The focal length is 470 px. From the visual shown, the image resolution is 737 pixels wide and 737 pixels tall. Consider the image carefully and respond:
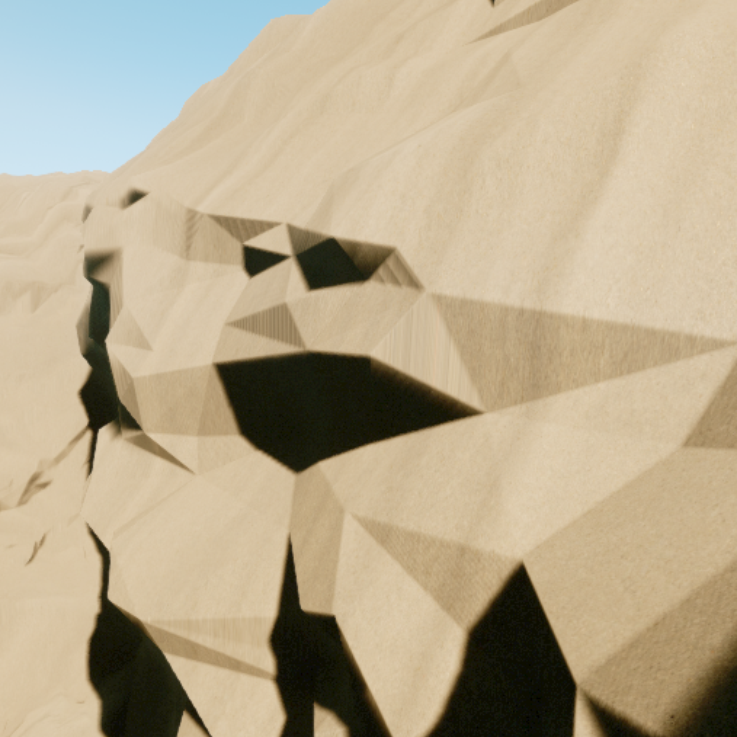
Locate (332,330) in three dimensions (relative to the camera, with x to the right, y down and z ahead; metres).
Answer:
(-0.25, -0.26, 3.13)

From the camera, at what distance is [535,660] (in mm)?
1810

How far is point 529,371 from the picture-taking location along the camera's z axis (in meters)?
2.37

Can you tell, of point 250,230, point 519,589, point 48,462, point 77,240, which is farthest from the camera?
point 77,240

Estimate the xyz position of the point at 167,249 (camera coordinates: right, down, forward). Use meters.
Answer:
(-2.33, -1.39, 5.36)

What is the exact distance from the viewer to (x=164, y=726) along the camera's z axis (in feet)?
27.6

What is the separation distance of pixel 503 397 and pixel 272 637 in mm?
2263

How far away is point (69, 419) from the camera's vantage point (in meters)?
13.0

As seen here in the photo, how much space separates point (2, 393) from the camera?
491 inches

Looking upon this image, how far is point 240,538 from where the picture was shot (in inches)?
140

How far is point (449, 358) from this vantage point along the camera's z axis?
8.38ft

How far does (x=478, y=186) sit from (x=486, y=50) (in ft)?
7.90

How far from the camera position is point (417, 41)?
198 inches

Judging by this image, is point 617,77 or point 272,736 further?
point 272,736

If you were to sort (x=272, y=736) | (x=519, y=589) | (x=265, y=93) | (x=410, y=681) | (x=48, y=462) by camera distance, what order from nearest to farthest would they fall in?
(x=519, y=589) < (x=410, y=681) < (x=272, y=736) < (x=265, y=93) < (x=48, y=462)

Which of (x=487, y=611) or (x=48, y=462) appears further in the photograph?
(x=48, y=462)

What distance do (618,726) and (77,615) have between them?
1478 centimetres

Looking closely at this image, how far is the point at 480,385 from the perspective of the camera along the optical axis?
99.2 inches

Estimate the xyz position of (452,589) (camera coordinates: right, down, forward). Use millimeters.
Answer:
(386, 1010, 2158)

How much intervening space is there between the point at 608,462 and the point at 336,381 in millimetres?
1741

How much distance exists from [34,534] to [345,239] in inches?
557

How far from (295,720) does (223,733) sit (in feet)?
1.87

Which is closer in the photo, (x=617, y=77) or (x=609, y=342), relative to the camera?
(x=609, y=342)
